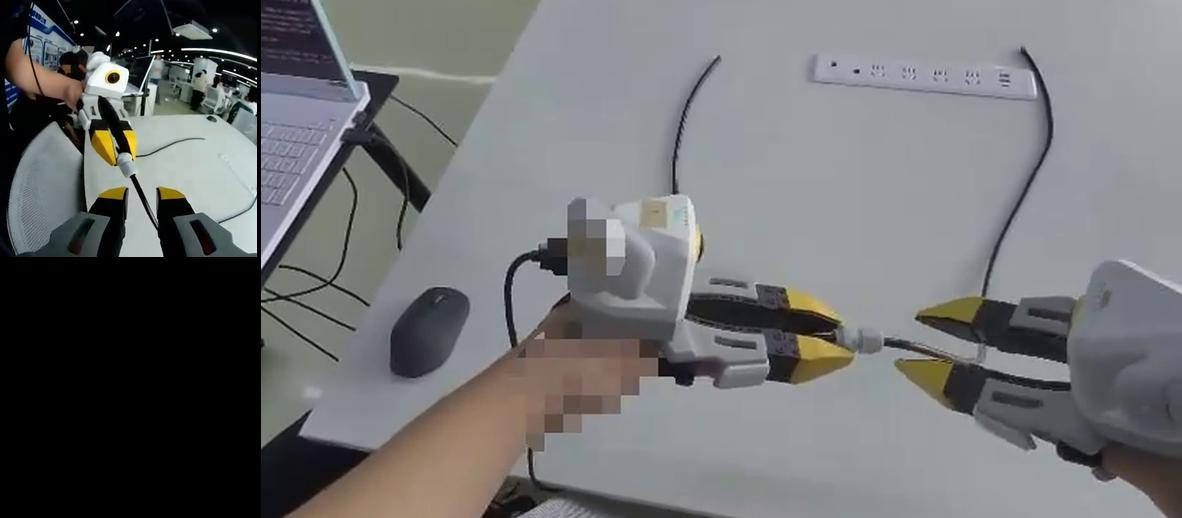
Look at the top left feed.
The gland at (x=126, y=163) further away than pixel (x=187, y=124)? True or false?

False.

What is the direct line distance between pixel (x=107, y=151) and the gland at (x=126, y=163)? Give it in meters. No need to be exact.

0.03 m.

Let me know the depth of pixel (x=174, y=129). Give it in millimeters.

595 mm.

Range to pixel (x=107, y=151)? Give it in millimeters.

132 mm.

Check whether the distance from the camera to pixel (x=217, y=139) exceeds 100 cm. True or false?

False.

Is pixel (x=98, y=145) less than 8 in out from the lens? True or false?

True.

